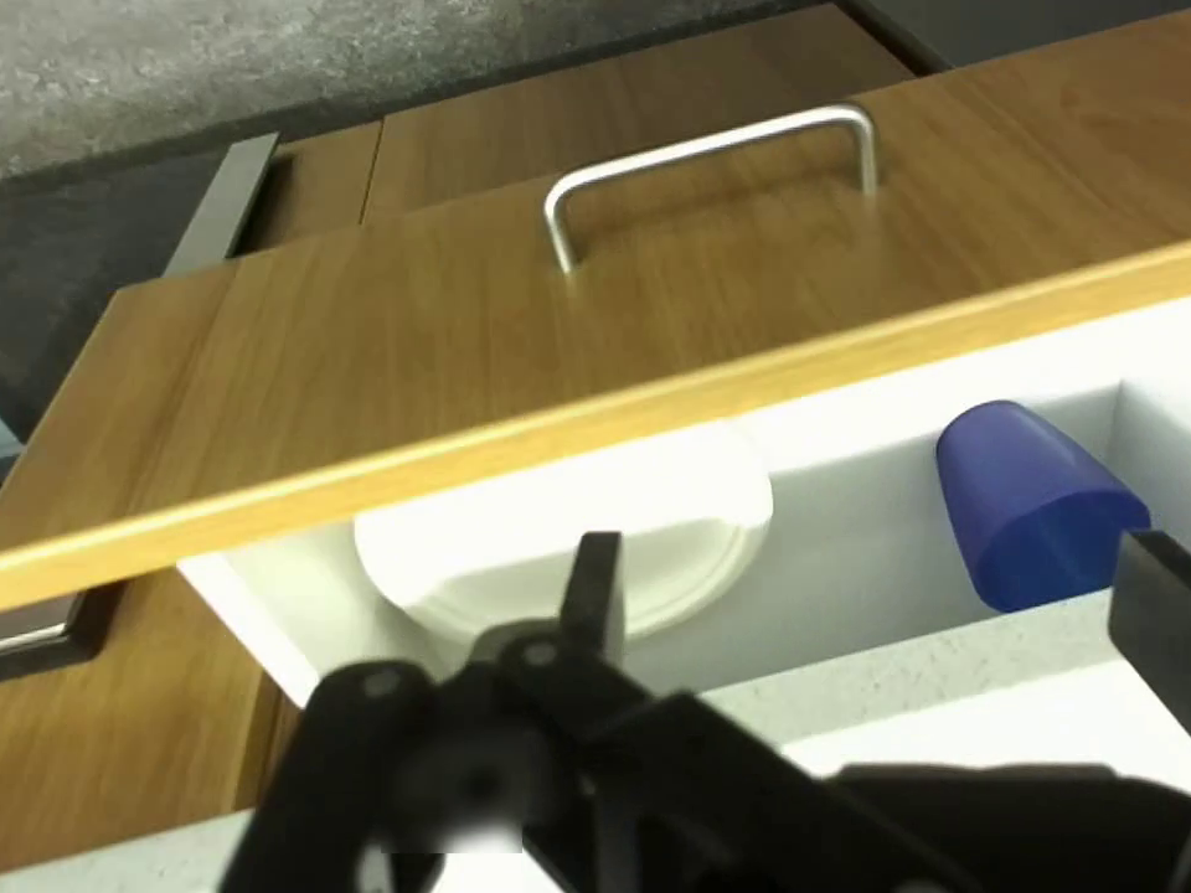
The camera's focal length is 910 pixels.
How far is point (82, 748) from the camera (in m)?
0.37
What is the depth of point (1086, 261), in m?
0.24
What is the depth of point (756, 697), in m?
0.29
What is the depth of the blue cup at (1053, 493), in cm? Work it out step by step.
True size ≈ 6.4 cm
Endpoints: (949, 520), (1117, 478)
Apparent size = sqrt((1117 - 949)^2 + (520 - 478)^2) = 173 px
Distance from the camera = focal length * true size / apparent size = 910 * 6.4 / 173 = 33.7 cm
